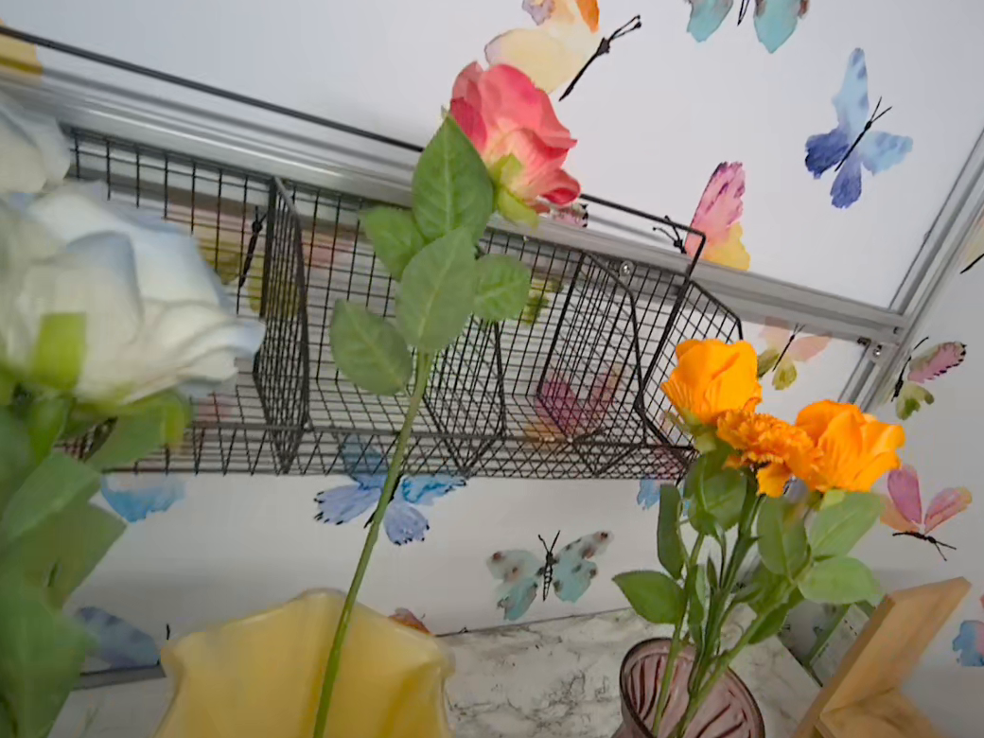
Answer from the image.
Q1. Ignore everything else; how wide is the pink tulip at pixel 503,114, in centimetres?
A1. 4.4 centimetres.

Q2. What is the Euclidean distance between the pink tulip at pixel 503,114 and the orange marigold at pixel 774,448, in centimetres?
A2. 23.2 centimetres.

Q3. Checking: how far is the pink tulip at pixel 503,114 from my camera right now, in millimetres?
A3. 319 millimetres.

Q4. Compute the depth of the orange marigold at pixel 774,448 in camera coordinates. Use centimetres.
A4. 38.5 centimetres.

